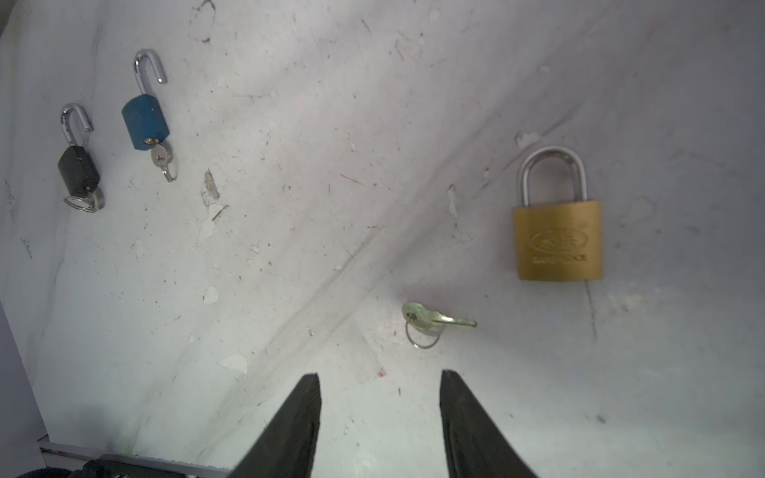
For a viewer looking at a mirror reflection of this photo, which item sits on the right-hand side, the black padlock at column 78, row 171 or the brass padlock at column 559, row 234?
(A) the black padlock
(B) the brass padlock
Answer:
A
Assuming the lens faces north, is the black padlock at column 78, row 171 west or east of the brass padlock at column 559, row 234?
(A) west
(B) east
Answer:
A
To get the brass padlock at column 559, row 234 sharp after focusing on the black padlock at column 78, row 171, would the focus have to move closer in?
(A) yes
(B) no
Answer:
A
